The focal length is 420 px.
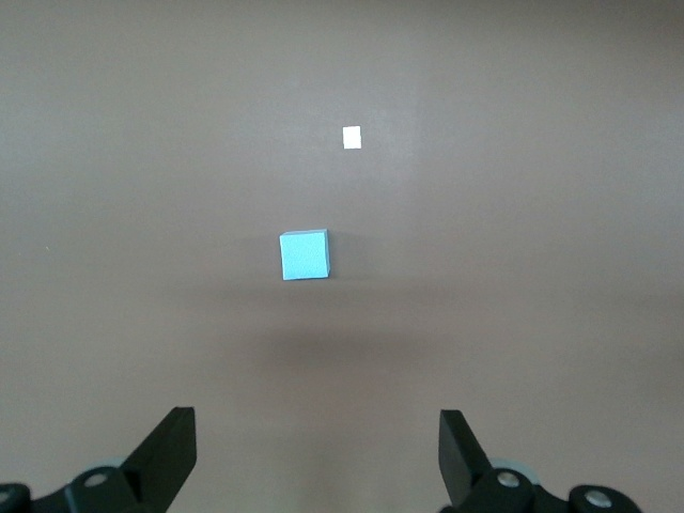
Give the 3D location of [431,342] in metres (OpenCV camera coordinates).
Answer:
(0.131, 0.124, 0.630)

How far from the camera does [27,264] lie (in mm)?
615

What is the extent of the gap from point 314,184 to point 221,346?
0.285 m

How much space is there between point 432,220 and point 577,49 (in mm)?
302

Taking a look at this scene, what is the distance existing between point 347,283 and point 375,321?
71mm

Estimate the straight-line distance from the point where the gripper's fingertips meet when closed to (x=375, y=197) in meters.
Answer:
0.461

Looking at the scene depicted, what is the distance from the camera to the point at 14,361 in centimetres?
63.9

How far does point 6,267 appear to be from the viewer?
616mm

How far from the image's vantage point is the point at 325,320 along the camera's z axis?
0.626m

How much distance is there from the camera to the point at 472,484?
0.114 m

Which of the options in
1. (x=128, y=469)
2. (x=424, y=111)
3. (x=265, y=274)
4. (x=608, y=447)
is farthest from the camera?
(x=608, y=447)

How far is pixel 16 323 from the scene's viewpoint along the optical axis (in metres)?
0.630

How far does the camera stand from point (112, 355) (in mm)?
637

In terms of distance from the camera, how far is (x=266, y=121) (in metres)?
0.578

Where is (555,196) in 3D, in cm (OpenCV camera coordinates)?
(30.2, -9.4, 59.3)

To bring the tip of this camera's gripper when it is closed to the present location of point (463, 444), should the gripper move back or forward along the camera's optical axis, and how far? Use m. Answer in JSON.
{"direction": "back", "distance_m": 0.040}

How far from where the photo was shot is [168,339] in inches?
24.89

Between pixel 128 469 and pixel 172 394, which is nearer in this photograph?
pixel 128 469

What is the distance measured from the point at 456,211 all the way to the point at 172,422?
1.721 ft

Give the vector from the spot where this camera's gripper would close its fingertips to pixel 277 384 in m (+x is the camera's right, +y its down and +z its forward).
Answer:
(-0.095, 0.129, 0.478)

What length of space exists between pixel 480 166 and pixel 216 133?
0.376 meters

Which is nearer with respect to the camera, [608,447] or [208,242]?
[208,242]

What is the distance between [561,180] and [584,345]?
10.03 inches

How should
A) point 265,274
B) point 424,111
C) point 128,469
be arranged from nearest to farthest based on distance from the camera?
point 128,469 → point 424,111 → point 265,274

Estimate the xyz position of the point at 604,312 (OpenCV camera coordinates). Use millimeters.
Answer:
(391, 78, 620)

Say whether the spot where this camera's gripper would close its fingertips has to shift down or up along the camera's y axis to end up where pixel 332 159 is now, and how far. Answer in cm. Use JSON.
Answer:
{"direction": "up", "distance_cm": 20.6}
